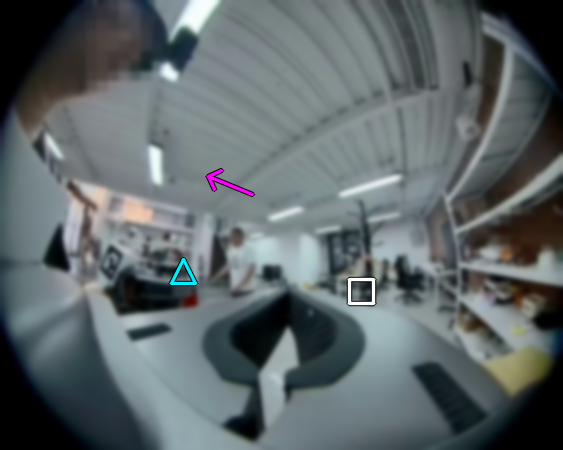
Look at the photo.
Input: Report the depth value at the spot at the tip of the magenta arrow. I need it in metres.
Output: 2.58m
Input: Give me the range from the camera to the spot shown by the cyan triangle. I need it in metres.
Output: 3.36m
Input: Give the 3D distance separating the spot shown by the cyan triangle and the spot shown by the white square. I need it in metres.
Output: 5.27m
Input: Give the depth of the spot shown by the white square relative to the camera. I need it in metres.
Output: 3.17m
